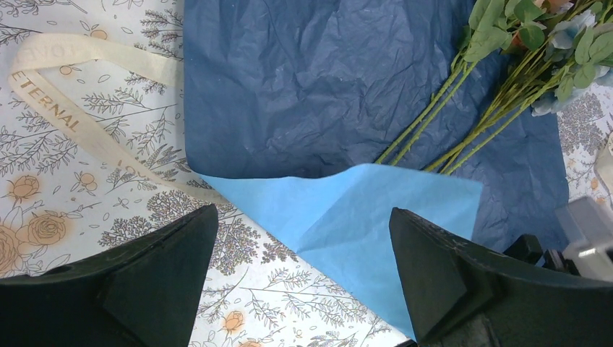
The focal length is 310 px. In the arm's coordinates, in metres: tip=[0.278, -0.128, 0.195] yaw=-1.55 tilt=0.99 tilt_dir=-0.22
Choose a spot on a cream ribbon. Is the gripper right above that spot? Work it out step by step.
Cream ribbon: pixel (48, 50)
Where the gripper would land: (251, 207)
Error right in the image ≈ -0.167 m
Error up in the image ≈ 0.131 m
Image right, in the arm's axes = (cos(yaw), sin(yaw)) = (cos(-1.55), sin(-1.55)) = (0.021, -1.000)
Image up, in the arm's axes = (-sin(yaw), cos(yaw)) = (1.000, 0.021)
Move = error right × image right + error up × image up = -0.167 × (0.021, -1.000) + 0.131 × (1.000, 0.021) = (0.127, 0.170) m
Target = tip + move = (0.278, -0.128) + (0.127, 0.170) = (0.405, 0.042) m
Distance to move = √(0.127² + 0.170²) = 0.212 m
Lined up (within 0.02 m)? 0.212 ≥ 0.02, so no
